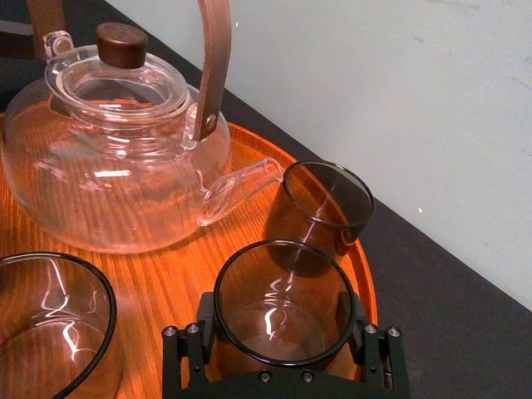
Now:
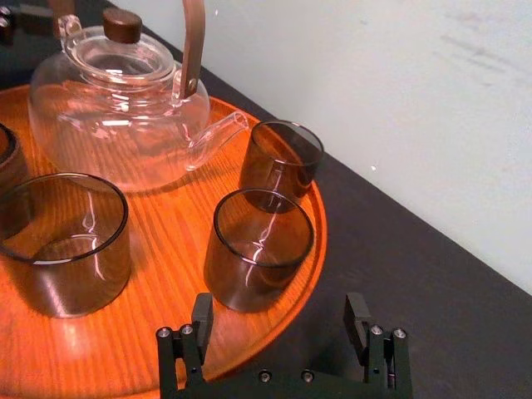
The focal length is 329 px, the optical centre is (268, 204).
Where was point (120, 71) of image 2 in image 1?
[117, 106]
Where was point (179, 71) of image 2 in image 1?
[194, 106]
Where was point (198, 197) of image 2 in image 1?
[212, 253]
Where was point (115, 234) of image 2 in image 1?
[94, 361]
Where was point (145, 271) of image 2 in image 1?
[142, 372]
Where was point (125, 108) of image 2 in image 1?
[124, 153]
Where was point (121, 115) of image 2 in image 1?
[119, 161]
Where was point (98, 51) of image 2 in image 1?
[91, 76]
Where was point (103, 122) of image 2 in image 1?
[95, 172]
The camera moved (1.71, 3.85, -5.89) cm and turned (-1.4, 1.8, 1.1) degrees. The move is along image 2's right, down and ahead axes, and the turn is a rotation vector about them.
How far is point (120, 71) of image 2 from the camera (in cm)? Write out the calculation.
In image 1: (117, 106)
Lens distortion: small
With the camera's turn undone = (117, 106) rotated by (1.4, -1.8, -1.1) degrees = (101, 99)
Disparity in y = 99 - 71 = 28 px
Pixels from centre = 99 - 204 = -105 px
Depth = (focal length * move down - pixels from centre * move ahead) / disparity = (329 * 3.85 - (-105) * (-5.89)) / 28 = (1266.65 - 618.45) / 28 = 648.2 / 28 = 23.2 cm
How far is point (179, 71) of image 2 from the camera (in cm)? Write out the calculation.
In image 1: (194, 106)
Lens distortion: small
With the camera's turn undone = (194, 106) rotated by (1.4, -1.8, -1.1) degrees = (180, 98)
Disparity in y = 98 - 71 = 27 px
Pixels from centre = 98 - 204 = -106 px
Depth = (focal length * move down - pixels from centre * move ahead) / disparity = (329 * 3.85 - (-106) * (-5.89)) / 27 = (1266.65 - 624.34) / 27 = 642.31 / 27 = 23.8 cm
